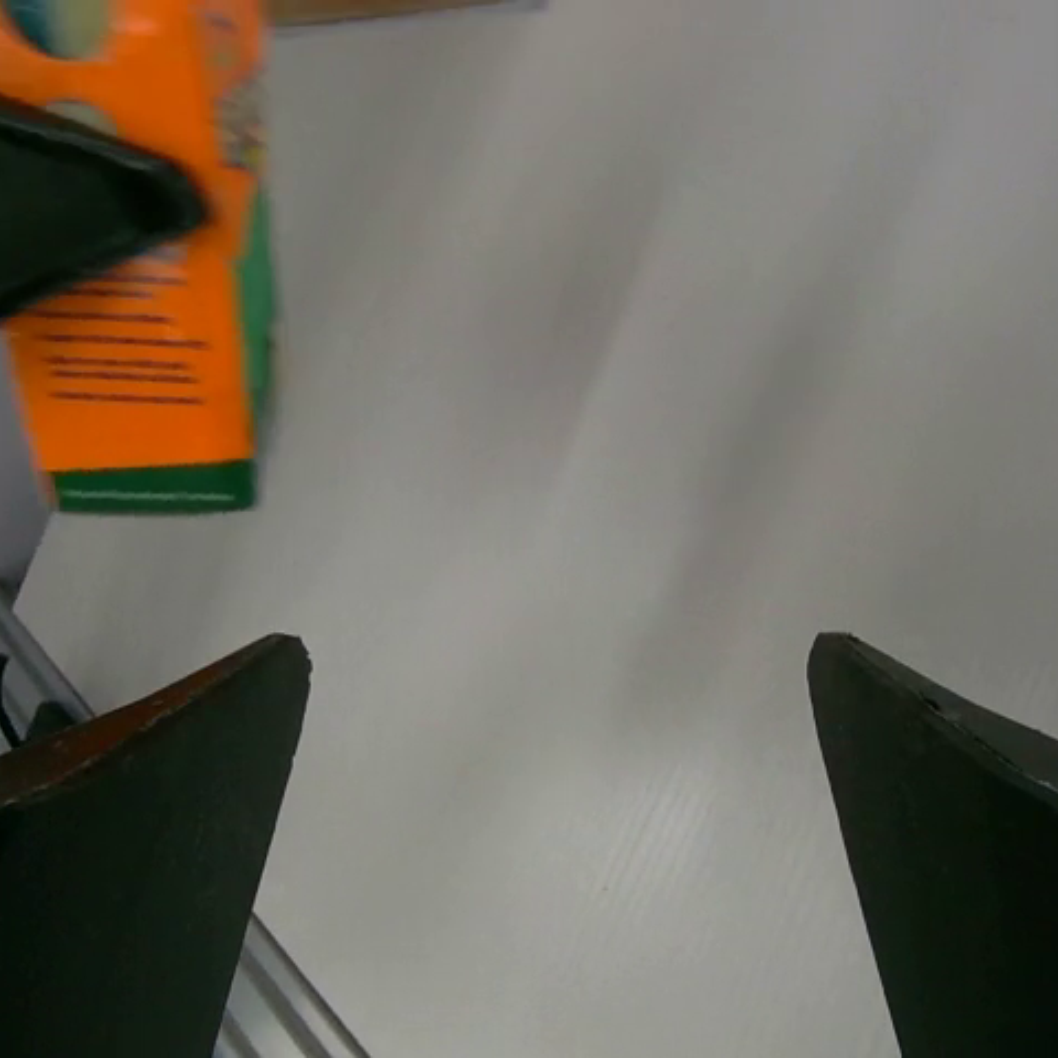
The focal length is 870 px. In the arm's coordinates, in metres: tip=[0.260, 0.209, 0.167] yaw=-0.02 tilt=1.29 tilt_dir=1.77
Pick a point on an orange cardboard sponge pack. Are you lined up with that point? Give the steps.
Orange cardboard sponge pack: pixel (146, 362)
Where the gripper would land if lowered vertically: (847, 738)
Offset right in the picture: about -0.076 m
Offset up in the picture: about 0.063 m
Picture right, in the arm's axes = (cos(yaw), sin(yaw)) = (cos(-0.02), sin(-0.02)) = (1.000, -0.020)
Picture up, in the arm's axes = (-sin(yaw), cos(yaw)) = (0.020, 1.000)
Move = offset right * picture right + offset up * picture up = -0.076 * (1.000, -0.020) + 0.063 * (0.020, 1.000) = (-0.075, 0.065) m
Goal = tip + move = (0.260, 0.209) + (-0.075, 0.065) = (0.185, 0.274) m
Distance to move = sqrt((-0.075)^2 + 0.065^2) = 0.099 m
Lined up (within 0.02 m)? 0.099 >= 0.02, so no
